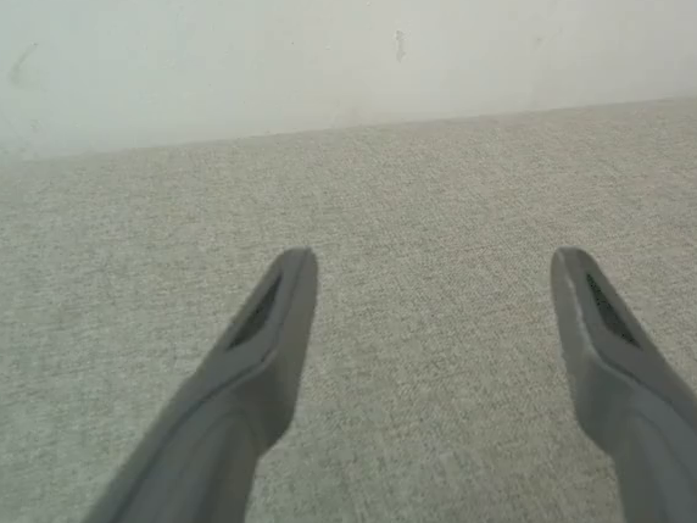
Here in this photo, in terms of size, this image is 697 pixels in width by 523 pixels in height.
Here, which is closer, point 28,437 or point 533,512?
point 533,512

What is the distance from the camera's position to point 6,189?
0.781 ft

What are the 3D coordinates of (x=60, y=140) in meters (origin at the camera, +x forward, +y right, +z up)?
(0.417, -0.184, 0.079)

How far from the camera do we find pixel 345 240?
199 mm

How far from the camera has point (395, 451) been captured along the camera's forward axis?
0.138 metres

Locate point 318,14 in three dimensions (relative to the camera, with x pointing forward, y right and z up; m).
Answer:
(0.382, -0.021, 0.159)

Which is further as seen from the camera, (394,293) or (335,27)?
(335,27)

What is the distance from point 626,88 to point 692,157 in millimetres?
263

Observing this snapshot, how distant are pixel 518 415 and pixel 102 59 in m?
0.350

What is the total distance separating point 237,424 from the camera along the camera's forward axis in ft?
0.267

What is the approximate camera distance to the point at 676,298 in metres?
0.165

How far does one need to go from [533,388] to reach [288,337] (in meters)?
0.079

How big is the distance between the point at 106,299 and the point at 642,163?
19.4 cm

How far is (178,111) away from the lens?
0.414m

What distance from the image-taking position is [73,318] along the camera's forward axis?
177 millimetres

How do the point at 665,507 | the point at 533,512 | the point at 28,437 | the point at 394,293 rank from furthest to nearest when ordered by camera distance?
the point at 394,293 > the point at 28,437 > the point at 533,512 > the point at 665,507

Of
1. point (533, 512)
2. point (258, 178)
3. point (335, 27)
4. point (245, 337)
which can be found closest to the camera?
point (245, 337)

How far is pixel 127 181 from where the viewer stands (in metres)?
0.239

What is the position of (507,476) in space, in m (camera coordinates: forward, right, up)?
(0.131, 0.034, -0.046)

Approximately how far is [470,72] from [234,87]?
166 millimetres

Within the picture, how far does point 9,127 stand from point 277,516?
0.364 meters

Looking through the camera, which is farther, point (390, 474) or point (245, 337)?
point (390, 474)

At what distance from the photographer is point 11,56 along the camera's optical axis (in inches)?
14.93
